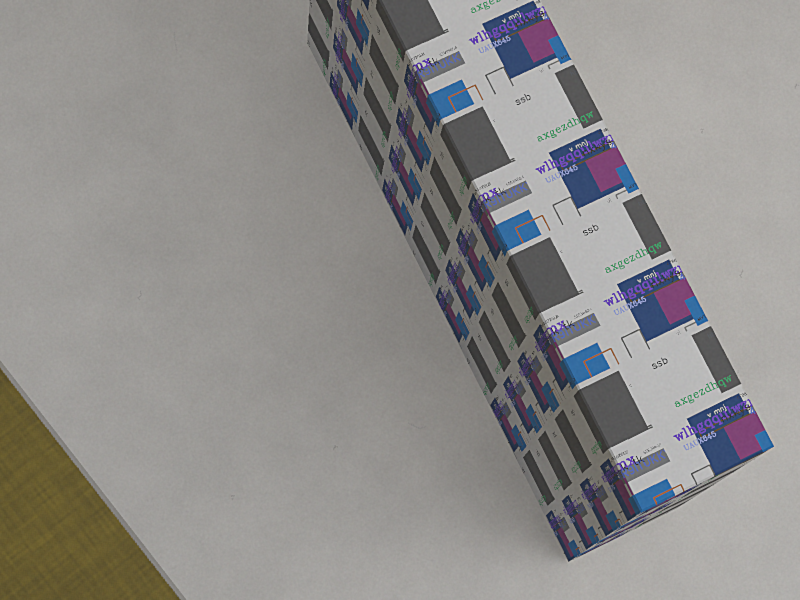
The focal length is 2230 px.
Estimate the camera's range to point (478,340).
Options: 56 cm | 101 cm | 182 cm
101 cm
Could you estimate how far point (603,109) is from the camera?
Options: 77 cm | 224 cm | 157 cm | 110 cm
110 cm
What distance is point (424,107) from the camera at?
Options: 89 cm | 155 cm
89 cm
